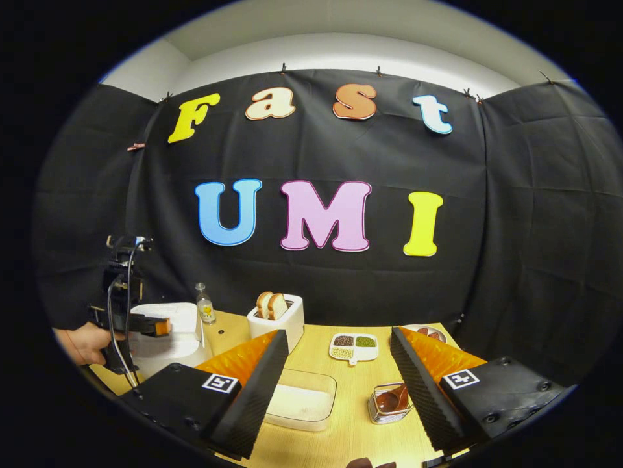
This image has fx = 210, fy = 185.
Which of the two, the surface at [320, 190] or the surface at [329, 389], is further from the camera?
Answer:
The surface at [320, 190] is further.
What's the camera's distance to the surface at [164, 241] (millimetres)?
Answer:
Close to 818 mm.
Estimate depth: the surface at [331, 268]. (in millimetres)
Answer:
About 831 mm.
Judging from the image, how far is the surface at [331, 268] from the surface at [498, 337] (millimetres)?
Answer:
About 900 mm.
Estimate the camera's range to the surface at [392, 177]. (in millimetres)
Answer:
Roughly 774 mm.
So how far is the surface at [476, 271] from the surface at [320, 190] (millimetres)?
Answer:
Best guess: 866 mm.
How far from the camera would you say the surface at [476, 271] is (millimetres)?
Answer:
The depth is 769 mm.
